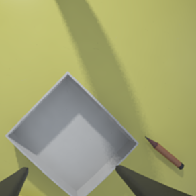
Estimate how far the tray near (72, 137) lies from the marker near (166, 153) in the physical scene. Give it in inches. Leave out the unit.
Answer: 9
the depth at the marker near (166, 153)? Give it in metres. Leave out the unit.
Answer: 0.40
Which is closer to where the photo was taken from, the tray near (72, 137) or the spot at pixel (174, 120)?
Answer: tray near (72, 137)
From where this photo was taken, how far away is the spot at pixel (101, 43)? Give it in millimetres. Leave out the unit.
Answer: 388
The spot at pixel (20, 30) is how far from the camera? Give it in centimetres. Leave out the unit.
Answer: 35
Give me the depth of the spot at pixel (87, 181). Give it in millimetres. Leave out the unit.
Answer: 370
